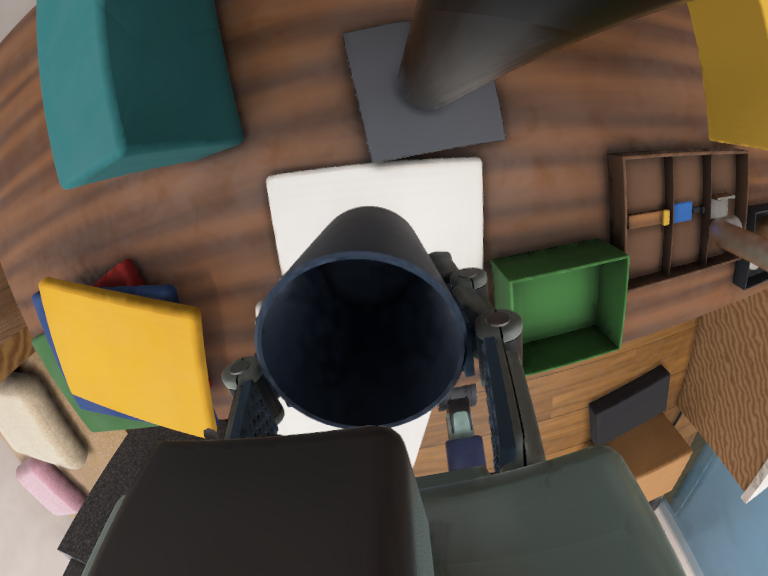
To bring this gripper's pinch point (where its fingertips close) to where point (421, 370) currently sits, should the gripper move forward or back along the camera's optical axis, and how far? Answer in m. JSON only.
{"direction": "back", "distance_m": 0.036}

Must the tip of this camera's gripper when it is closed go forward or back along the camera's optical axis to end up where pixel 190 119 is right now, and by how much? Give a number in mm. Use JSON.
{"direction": "forward", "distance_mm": 27}

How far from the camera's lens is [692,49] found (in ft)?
0.783

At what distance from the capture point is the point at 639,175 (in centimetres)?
30.2

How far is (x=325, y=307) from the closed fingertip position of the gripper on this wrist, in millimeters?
26

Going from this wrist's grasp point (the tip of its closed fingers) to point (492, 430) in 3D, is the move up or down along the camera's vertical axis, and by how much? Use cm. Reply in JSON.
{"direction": "down", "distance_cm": 2.9}

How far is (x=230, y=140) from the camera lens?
26.4cm

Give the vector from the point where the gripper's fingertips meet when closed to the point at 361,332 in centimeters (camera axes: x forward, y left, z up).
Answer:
(0.5, 0.6, -1.5)

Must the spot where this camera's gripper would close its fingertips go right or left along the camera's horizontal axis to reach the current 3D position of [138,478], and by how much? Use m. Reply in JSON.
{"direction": "left", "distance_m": 0.022}

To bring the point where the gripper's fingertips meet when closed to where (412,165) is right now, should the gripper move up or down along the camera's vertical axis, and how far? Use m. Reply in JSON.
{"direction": "up", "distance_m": 0.116}

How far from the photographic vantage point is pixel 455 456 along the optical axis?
2.309 feet

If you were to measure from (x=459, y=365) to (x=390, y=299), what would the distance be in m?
0.093

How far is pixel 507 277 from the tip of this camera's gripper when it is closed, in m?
0.172

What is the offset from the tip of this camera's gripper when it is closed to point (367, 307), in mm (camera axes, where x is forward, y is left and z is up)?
(28, 4, -3)

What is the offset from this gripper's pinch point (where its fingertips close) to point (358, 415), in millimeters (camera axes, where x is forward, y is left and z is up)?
(-45, 4, -40)

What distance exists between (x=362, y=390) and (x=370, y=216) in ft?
0.242

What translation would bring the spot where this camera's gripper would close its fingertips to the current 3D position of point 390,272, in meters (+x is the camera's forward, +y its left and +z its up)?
(0.022, -0.009, 0.016)

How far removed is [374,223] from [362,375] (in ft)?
0.209

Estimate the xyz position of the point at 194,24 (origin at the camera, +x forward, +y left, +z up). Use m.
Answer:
(0.201, 0.151, 0.210)

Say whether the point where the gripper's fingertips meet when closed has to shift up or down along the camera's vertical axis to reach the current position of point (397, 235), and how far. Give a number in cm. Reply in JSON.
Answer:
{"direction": "up", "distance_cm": 2.6}
